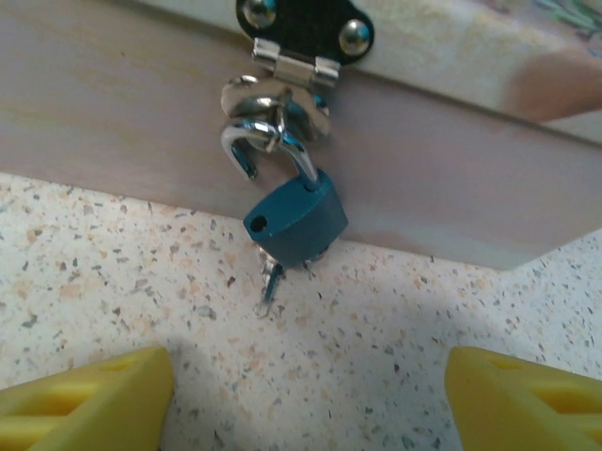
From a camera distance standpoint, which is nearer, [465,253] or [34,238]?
[34,238]

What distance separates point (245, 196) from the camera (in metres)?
0.113

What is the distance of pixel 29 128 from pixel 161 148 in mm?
32

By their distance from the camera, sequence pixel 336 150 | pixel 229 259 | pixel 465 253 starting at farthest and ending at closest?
pixel 465 253
pixel 229 259
pixel 336 150

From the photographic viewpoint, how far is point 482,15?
0.061 metres

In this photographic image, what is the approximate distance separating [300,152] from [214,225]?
51 millimetres

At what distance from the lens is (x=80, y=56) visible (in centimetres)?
7.3

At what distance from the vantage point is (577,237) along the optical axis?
12.5 cm

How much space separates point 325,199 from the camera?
93 millimetres

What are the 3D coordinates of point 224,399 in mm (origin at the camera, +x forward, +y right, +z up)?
(99, -21, -46)

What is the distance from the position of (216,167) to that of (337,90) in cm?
4.2

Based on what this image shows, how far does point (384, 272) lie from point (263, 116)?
79 mm

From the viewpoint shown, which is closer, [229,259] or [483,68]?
[483,68]

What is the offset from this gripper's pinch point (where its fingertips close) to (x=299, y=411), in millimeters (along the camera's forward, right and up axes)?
(11, -2, -17)

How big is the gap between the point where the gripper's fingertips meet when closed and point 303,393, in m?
0.018

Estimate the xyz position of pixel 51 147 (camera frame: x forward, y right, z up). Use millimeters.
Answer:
(98, -67, 22)

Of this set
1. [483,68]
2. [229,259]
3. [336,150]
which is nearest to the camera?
[483,68]

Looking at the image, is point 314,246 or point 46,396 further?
point 314,246

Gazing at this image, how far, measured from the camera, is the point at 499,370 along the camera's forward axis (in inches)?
2.97

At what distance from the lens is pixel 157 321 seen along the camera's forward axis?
4.06 inches

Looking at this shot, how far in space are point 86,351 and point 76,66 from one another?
0.069 meters

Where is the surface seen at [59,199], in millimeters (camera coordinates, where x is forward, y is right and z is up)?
(110, -73, 9)

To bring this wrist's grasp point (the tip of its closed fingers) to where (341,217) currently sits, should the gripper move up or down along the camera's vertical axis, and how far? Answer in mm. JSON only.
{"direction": "up", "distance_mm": 38}

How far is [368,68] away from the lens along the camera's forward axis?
2.76 inches

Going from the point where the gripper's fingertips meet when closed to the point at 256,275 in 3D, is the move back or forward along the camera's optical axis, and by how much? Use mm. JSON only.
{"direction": "forward", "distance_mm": 25}

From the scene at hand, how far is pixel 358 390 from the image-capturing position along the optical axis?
111 mm

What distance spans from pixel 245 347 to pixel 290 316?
0.055 feet
